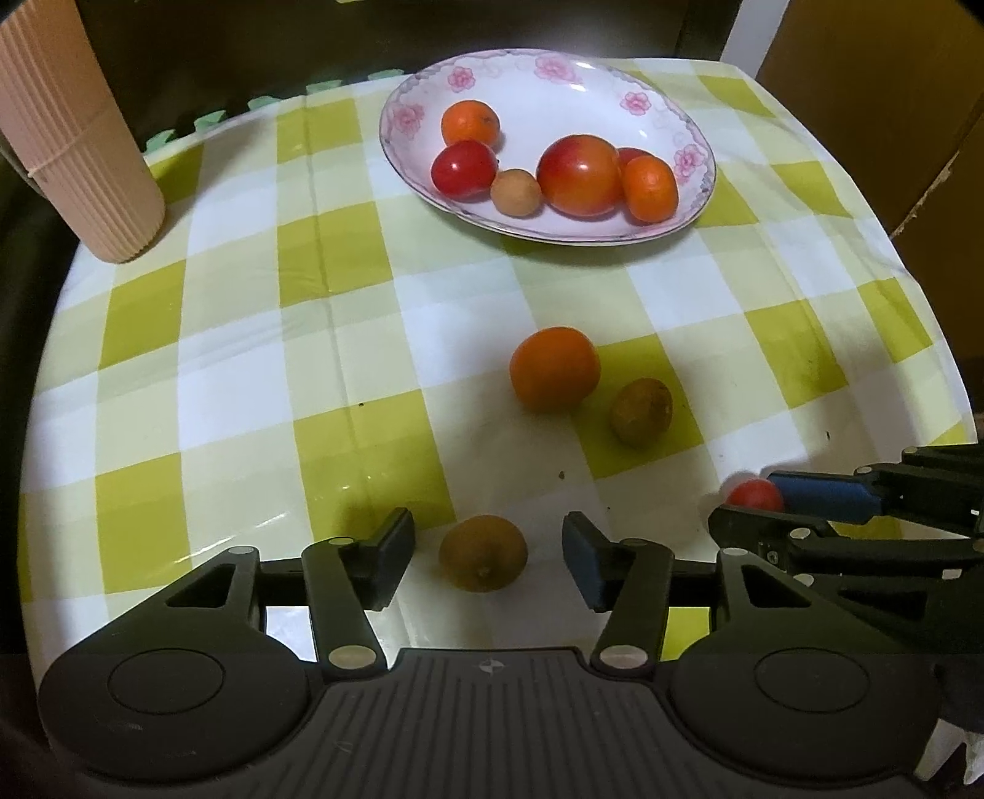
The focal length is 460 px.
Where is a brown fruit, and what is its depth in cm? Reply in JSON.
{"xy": [482, 551], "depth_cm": 15.2}
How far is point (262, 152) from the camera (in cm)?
23.5
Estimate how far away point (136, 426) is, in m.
0.171
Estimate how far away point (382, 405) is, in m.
0.186
